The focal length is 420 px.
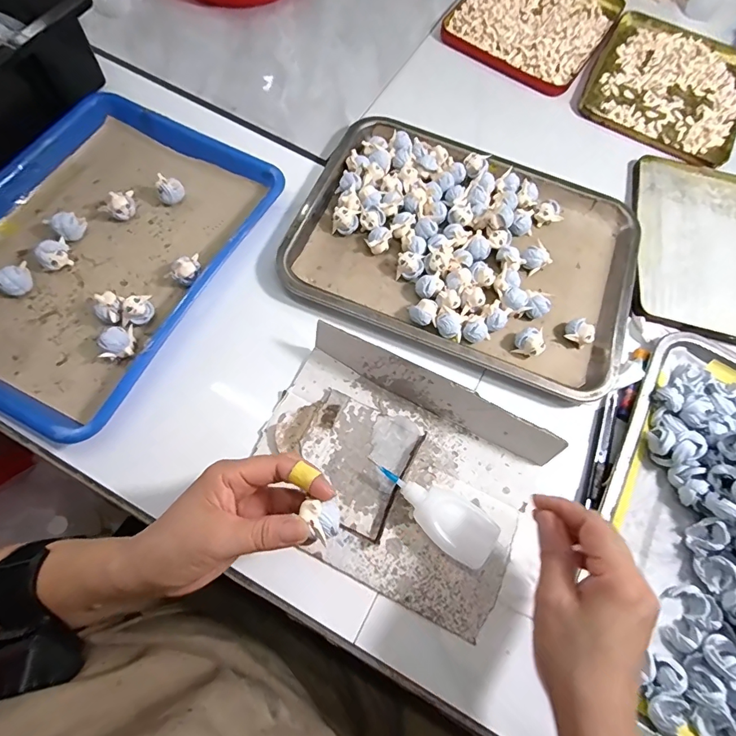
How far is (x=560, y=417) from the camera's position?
0.401m

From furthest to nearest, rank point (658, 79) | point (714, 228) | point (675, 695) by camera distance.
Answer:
point (658, 79)
point (714, 228)
point (675, 695)

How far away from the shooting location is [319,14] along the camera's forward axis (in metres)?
0.575

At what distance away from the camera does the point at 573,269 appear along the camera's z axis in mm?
458

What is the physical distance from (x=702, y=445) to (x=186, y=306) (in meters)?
0.472

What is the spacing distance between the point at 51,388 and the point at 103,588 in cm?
20.9

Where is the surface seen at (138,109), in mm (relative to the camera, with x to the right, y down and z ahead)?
(-263, -296, 484)

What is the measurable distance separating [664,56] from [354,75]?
1.404ft

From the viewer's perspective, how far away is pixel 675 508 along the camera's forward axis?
1.211 ft

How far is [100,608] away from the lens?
0.276 meters

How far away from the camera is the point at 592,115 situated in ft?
1.762

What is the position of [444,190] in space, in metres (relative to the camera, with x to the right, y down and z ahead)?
(0.084, -0.194, 0.462)

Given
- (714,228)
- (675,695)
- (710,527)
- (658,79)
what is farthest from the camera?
(658,79)

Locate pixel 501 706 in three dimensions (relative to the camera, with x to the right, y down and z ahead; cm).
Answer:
(9.9, 25.1, 31.4)

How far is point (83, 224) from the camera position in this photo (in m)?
0.434

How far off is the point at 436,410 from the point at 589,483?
0.483 ft

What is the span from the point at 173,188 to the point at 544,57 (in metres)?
0.503

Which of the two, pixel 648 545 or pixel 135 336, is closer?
pixel 648 545

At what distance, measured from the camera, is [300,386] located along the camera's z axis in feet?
1.266

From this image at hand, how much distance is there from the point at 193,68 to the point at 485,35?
386mm

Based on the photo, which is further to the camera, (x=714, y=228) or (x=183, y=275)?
(x=714, y=228)

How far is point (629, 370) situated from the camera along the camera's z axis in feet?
1.320

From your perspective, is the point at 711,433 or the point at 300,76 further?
the point at 300,76
